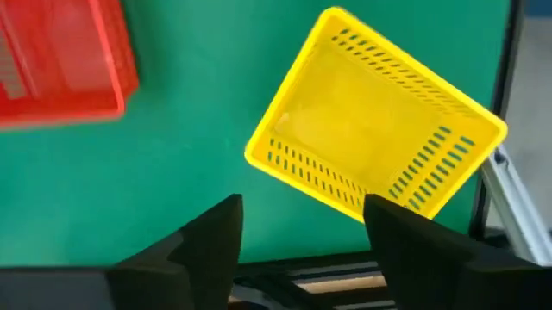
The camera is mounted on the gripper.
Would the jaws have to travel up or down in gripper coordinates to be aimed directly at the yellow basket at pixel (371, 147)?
down
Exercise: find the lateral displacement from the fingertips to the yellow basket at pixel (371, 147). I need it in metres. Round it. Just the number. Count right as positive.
0.08
